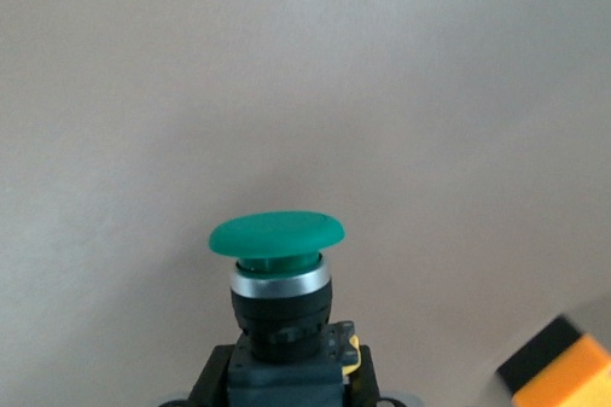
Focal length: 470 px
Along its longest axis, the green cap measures 1.4 inches.
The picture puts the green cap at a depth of 5.2 inches.
